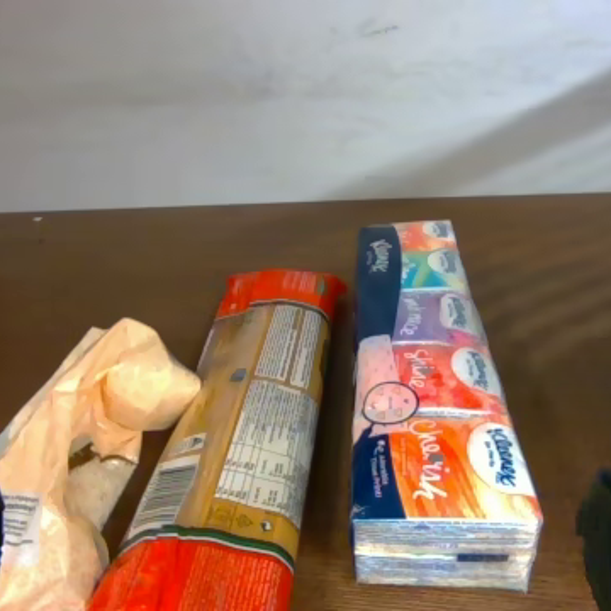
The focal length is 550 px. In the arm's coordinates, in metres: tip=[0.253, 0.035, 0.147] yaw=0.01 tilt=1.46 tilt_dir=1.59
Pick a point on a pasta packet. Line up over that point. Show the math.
Pasta packet: at (252, 431)
Where the gripper would land: below the picture
Error right in the picture ~ -0.042 m
Error up in the picture ~ 0.143 m
Picture right, in the arm's axes = (cos(yaw), sin(yaw)) = (cos(0.01), sin(0.01)) = (1.000, 0.010)
Picture up, in the arm's axes = (-sin(yaw), cos(yaw)) = (-0.010, 1.000)
Move = error right * picture right + error up * picture up = -0.042 * (1.000, 0.010) + 0.143 * (-0.010, 1.000) = (-0.043, 0.143) m
New position = tip + move = (0.253, 0.035) + (-0.043, 0.143) = (0.210, 0.178) m
Distance to move = sqrt((-0.043)**2 + 0.143**2) = 0.149 m
Lined up already (within 0.02 m)? 0.149 >= 0.02, so no
